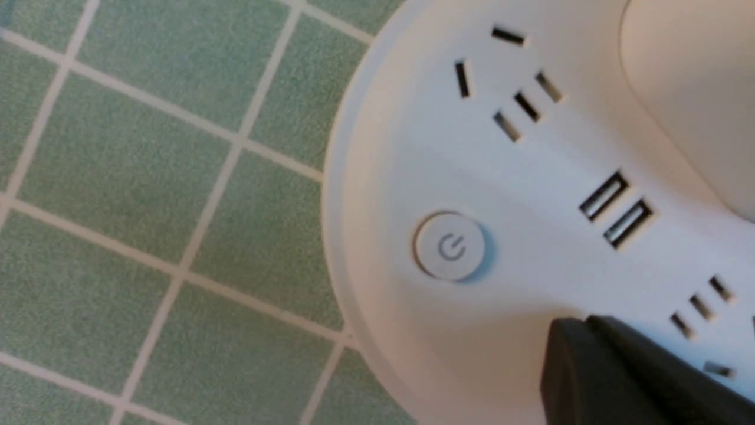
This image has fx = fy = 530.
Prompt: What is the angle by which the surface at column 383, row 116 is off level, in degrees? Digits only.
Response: 12

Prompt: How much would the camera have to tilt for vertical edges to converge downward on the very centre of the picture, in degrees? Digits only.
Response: 8

